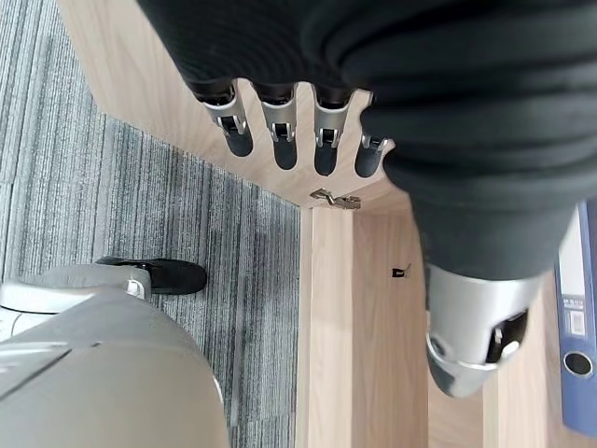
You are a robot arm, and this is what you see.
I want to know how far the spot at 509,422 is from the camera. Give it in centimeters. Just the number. 29.0
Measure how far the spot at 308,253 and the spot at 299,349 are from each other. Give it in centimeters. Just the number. 21.6
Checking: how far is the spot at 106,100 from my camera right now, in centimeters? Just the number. 45.3
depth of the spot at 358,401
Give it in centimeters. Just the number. 65.0
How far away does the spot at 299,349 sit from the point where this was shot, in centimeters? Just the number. 65.2
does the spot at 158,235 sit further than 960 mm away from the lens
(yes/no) no
